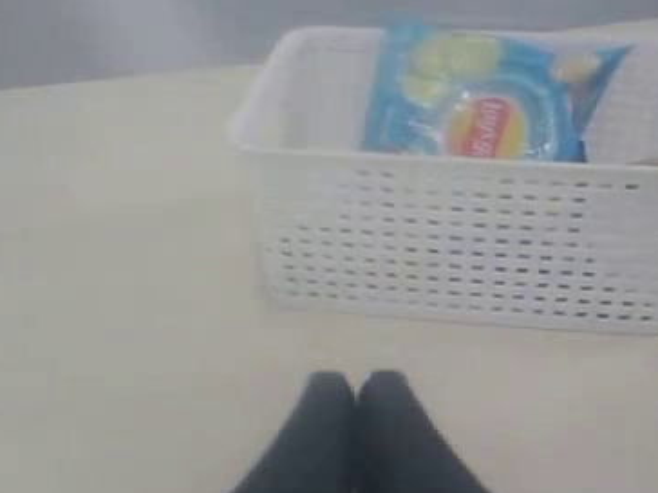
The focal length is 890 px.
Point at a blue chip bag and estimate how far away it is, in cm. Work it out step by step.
Pixel: (456, 93)
Edges: (374, 84), (591, 110)
Apparent span = √((591 − 374)² + (110 − 84)²) = 219 px
Actual span ≈ 11.6 cm
Depth = focal length × actual span / apparent span = 890 × 11.6 / 219 = 47.1 cm
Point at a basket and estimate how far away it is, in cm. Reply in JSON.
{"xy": [512, 242], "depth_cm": 38.8}
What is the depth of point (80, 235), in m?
0.499
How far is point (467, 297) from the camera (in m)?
0.413
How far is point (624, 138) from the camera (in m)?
0.489
